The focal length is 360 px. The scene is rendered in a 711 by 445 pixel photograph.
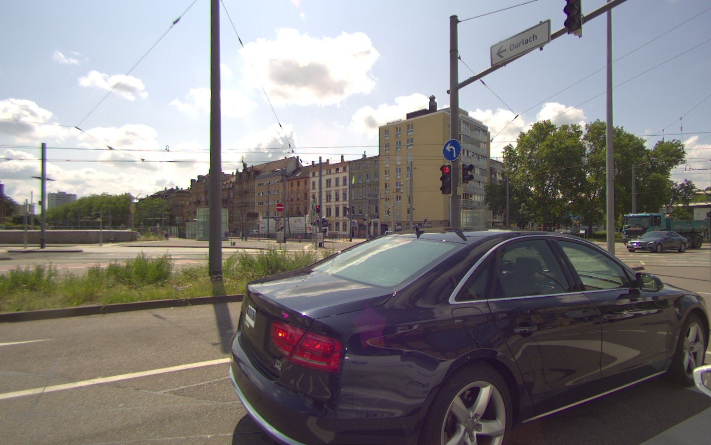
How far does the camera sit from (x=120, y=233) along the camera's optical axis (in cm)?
4306

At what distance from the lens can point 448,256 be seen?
228cm

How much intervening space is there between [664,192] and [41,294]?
81.5 metres

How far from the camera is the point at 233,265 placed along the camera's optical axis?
990 cm

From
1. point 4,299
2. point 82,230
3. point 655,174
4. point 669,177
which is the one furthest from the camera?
point 669,177

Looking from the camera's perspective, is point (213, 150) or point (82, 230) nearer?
point (213, 150)

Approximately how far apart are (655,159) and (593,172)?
9.81 meters

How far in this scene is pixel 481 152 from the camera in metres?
76.7

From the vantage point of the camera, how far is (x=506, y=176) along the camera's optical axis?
66283 mm

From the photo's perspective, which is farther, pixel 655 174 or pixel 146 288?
pixel 655 174

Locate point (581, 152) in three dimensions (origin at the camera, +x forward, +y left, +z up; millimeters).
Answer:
(61907, -37876, 11797)

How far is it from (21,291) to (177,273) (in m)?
2.92

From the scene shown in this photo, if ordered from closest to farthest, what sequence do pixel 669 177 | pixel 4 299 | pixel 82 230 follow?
pixel 4 299, pixel 82 230, pixel 669 177

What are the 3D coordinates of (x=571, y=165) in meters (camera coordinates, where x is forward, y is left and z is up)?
(57.49, -33.70, 9.06)

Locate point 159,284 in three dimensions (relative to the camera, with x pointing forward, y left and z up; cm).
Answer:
(789, 430, -123)

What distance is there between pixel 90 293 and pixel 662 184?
263 ft

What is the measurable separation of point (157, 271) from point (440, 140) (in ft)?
26.2

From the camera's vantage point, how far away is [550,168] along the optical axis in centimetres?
5741

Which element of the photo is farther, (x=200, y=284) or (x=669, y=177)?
(x=669, y=177)

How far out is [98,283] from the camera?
679 cm

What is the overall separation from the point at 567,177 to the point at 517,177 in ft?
25.1

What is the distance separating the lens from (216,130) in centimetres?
865

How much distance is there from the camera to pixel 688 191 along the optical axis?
6233 cm
